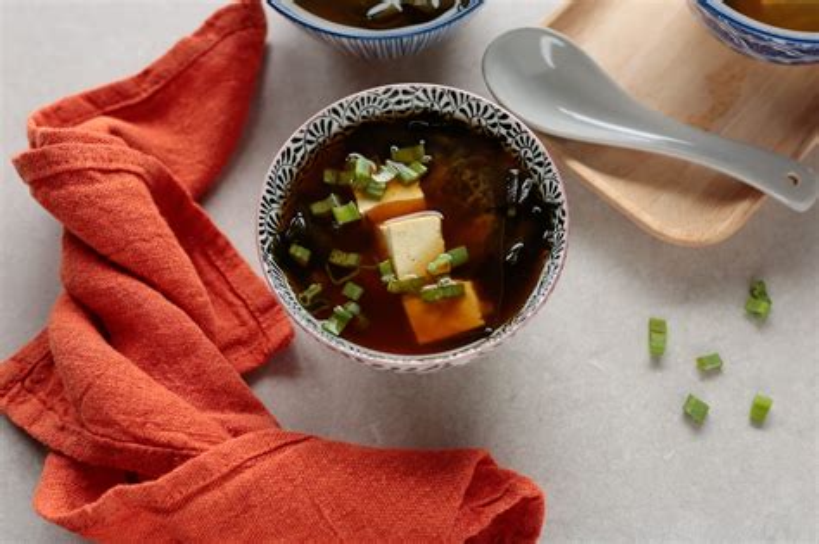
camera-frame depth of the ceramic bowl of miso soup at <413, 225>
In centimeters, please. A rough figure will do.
Somewhere near 63 centimeters.
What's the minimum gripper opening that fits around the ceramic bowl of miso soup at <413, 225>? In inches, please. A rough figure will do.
5 inches wide.
